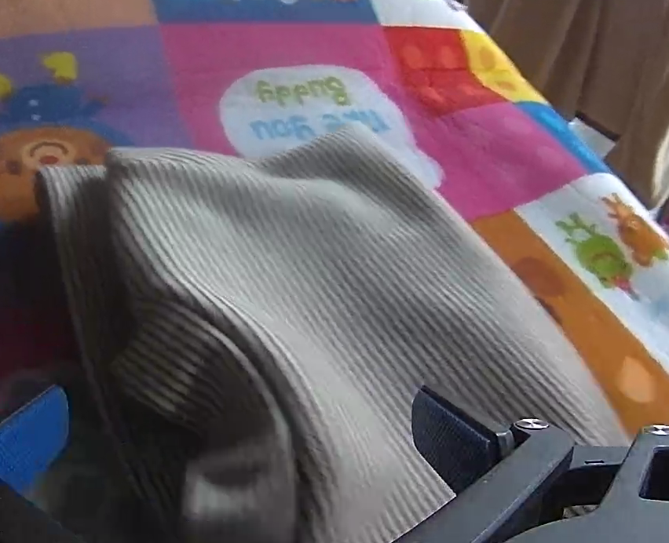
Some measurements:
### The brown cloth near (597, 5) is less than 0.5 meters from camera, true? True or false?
False

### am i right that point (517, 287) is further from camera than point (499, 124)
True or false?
False

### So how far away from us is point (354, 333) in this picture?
0.223 meters

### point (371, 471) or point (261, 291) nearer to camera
Point (371, 471)

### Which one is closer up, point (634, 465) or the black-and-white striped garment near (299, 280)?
Point (634, 465)

